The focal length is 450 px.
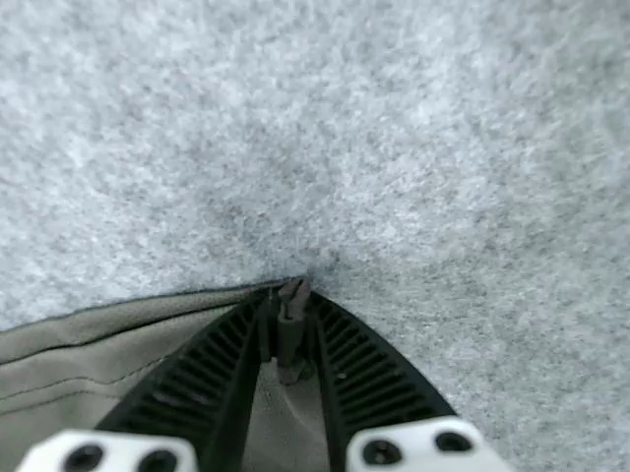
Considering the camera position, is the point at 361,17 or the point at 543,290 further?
the point at 543,290

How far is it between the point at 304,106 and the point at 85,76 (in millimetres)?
45

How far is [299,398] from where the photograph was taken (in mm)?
132

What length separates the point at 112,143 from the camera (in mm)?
98

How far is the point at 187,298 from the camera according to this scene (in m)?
0.12

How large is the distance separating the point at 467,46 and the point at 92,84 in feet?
0.25

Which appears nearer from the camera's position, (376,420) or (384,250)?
(376,420)

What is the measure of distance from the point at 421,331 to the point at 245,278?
0.168 ft

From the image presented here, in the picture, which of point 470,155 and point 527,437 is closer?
point 470,155

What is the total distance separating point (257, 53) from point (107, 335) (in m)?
0.08

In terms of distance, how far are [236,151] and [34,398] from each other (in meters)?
0.10

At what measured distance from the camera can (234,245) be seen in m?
0.11

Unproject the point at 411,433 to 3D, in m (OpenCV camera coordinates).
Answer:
(0.018, 0.034, 0.075)

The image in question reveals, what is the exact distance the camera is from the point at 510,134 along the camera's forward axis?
9.5 cm

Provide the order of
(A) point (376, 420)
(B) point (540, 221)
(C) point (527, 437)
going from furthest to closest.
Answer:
(C) point (527, 437)
(B) point (540, 221)
(A) point (376, 420)

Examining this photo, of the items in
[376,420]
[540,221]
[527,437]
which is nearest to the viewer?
[376,420]

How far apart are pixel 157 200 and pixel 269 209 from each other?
26 millimetres

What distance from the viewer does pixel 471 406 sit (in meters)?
0.14

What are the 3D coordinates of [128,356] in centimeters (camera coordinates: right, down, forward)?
(-4.8, 3.4, 12.3)

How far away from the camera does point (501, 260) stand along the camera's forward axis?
11.2 centimetres

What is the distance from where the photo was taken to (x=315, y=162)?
10.0 cm

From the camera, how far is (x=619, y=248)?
10.9 centimetres

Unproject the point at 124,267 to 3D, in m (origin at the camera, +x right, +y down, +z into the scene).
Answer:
(-0.046, 0.010, 0.115)
